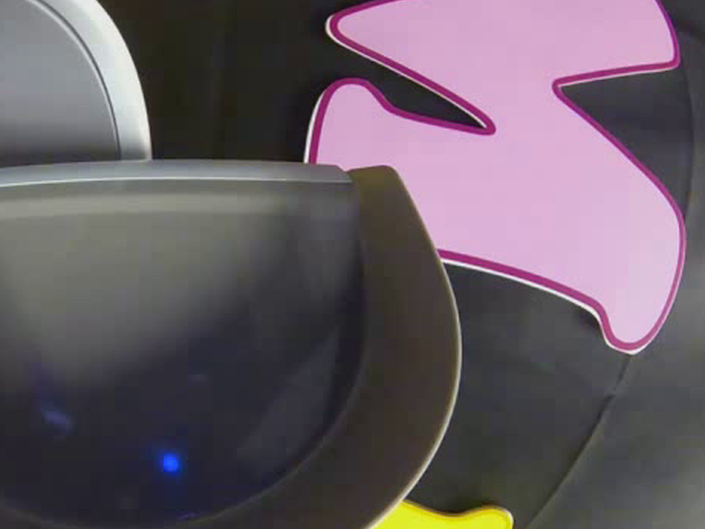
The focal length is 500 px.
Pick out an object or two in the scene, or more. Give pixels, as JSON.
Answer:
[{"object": "dustpan", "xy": [130, 372]}]

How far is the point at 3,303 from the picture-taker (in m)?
0.125

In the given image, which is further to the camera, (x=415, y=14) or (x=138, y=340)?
(x=415, y=14)

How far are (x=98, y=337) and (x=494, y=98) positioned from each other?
0.343 meters

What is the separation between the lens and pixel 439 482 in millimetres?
396

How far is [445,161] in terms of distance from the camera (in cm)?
36.9

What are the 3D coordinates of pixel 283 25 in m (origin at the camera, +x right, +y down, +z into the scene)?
(-0.032, -0.230, 0.377)

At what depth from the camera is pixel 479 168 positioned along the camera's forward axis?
36.5cm

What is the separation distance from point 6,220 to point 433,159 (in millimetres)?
306

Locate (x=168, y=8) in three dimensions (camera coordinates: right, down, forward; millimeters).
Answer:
(-135, -281, 389)

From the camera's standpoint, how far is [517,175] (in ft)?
1.178

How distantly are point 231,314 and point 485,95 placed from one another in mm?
303

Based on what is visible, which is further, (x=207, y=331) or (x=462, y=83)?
(x=462, y=83)

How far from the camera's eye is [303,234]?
6.82 inches

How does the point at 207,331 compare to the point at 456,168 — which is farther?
the point at 456,168

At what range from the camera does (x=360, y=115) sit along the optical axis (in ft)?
1.234

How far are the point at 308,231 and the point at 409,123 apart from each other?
0.235m

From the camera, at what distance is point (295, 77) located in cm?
38.4
